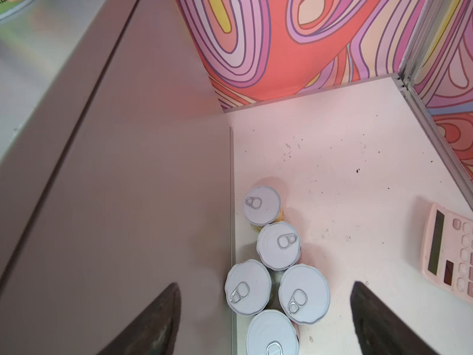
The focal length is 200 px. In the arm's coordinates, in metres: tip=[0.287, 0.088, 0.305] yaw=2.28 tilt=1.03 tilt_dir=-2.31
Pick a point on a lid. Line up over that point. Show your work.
Lid: pixel (304, 289)
Spot straight below the gripper: (292, 303)
Gap right in the picture ≈ 0.019 m
Gap up in the picture ≈ 0.017 m
Picture right, in the arm's axes = (cos(yaw), sin(yaw)) = (cos(2.28), sin(2.28)) = (-0.651, 0.759)
Picture up, in the arm's axes = (-sin(yaw), cos(yaw)) = (-0.759, -0.651)
Move = gap right · picture right + gap up · picture up = 0.019 · (-0.651, 0.759) + 0.017 · (-0.759, -0.651) = (-0.025, 0.003) m
Goal = tip + move = (0.287, 0.088) + (-0.025, 0.003) = (0.262, 0.091) m
Distance to move = √((-0.025)² + 0.003²) = 0.025 m
Lined up to begin with (within 0.02 m)? 0.025 ≥ 0.02, so no
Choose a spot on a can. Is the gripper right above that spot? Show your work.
Can: pixel (272, 341)
Spot straight below the gripper: (292, 303)
Gap right in the picture ≈ -0.032 m
Gap up in the picture ≈ -0.041 m
Picture right, in the arm's axes = (cos(yaw), sin(yaw)) = (cos(2.28), sin(2.28)) = (-0.651, 0.759)
Picture up, in the arm's axes = (-sin(yaw), cos(yaw)) = (-0.759, -0.651)
Move = gap right · picture right + gap up · picture up = -0.032 · (-0.651, 0.759) + (-0.041) · (-0.759, -0.651) = (0.052, 0.002) m
Goal = tip + move = (0.287, 0.088) + (0.052, 0.002) = (0.339, 0.090) m
Distance to move = √(0.052² + 0.002²) = 0.052 m
Lined up (within 0.02 m)? 0.052 ≥ 0.02, so no
